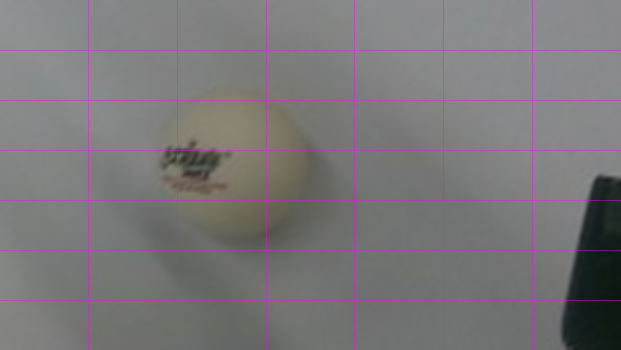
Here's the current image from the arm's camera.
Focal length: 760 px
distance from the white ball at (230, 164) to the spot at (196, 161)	0.9 centimeters
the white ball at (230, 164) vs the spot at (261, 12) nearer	the white ball at (230, 164)
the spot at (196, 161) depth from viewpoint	18.4 centimeters
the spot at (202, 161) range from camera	18.4 centimeters
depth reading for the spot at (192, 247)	21.5 centimeters
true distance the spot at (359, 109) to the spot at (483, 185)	4.4 centimeters
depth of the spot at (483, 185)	24.2 centimeters
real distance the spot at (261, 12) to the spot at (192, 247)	8.2 centimeters
